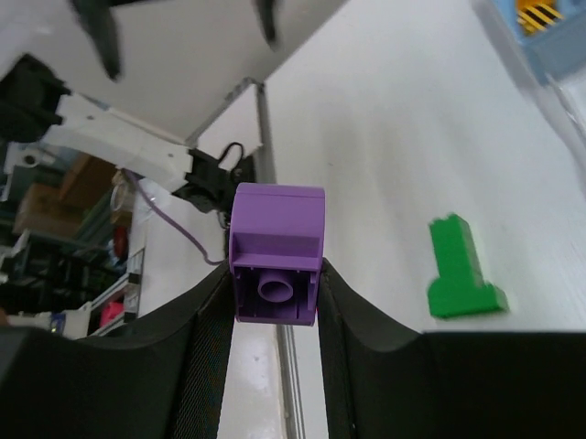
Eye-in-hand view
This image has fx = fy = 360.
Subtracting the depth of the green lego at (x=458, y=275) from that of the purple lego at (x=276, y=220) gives -22.5cm.
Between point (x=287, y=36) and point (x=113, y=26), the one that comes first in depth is point (x=113, y=26).
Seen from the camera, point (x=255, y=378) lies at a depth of 54.1cm.
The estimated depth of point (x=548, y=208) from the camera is 33.5cm.
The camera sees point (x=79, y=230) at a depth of 427.7cm.
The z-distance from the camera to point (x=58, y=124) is 44.1cm.
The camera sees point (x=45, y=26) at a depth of 32.9cm.
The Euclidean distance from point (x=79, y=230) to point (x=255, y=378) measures 450.8cm.
